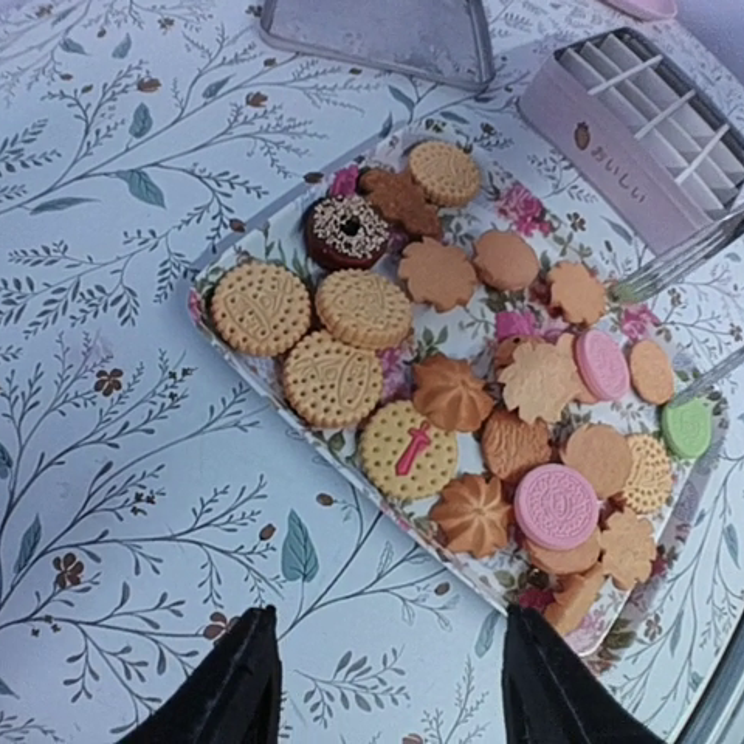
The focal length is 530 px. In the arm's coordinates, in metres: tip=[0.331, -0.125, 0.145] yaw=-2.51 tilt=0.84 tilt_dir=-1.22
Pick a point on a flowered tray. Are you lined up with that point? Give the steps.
Flowered tray: pixel (462, 334)
Going straight down, the gripper lands at: (303, 585)
Error right in the image ≈ 0.081 m
Error up in the image ≈ 0.130 m
Image right, in the arm's axes = (cos(yaw), sin(yaw)) = (cos(-2.51), sin(-2.51)) = (-0.807, -0.590)
Image up, in the arm's axes = (-sin(yaw), cos(yaw)) = (0.590, -0.807)
Move = error right * image right + error up * image up = 0.081 * (-0.807, -0.590) + 0.130 * (0.590, -0.807) = (0.011, -0.153) m
Target = tip + move = (0.331, -0.125) + (0.011, -0.153) = (0.342, -0.278) m
Distance to move = sqrt(0.011^2 + (-0.153)^2) = 0.153 m
Lined up (within 0.02 m)? 0.153 >= 0.02, so no
